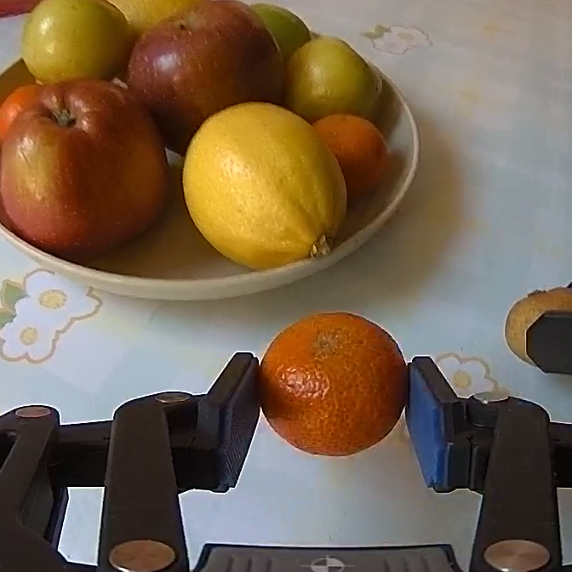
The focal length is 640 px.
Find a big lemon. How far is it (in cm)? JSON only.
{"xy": [263, 182], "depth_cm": 19.8}
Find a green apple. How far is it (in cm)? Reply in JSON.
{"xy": [74, 36], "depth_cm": 23.7}
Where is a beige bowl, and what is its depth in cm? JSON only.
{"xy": [168, 262], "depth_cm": 22.8}
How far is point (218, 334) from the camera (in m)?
0.215
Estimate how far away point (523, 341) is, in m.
0.191
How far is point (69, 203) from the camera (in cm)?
18.9
